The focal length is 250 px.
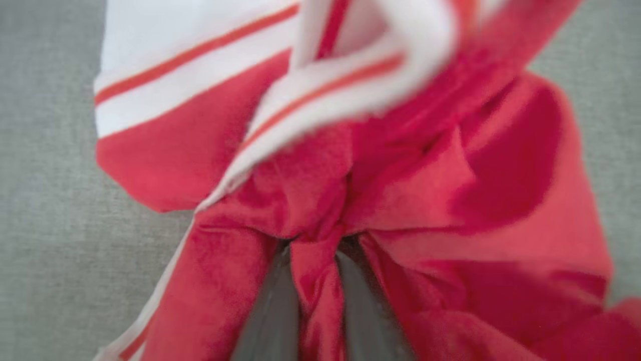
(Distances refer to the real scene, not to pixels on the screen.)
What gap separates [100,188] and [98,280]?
4.1 centimetres

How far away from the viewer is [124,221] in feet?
0.36

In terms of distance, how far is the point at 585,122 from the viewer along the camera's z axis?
4.20 inches

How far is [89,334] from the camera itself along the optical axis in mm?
100

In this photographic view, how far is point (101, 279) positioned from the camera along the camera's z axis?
10.5cm

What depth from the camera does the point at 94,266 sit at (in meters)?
0.11

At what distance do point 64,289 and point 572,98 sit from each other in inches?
9.82

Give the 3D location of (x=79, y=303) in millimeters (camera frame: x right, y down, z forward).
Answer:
(-105, 57, 102)

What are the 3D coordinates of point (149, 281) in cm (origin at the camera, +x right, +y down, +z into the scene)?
(-7.4, 4.6, 10.5)

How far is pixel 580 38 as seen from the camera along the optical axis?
4.68 inches

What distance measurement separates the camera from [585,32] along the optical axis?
0.12 meters

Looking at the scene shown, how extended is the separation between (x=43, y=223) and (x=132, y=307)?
64 mm

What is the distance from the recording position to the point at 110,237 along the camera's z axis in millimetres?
109

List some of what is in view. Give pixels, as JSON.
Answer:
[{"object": "garment", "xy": [410, 200]}]
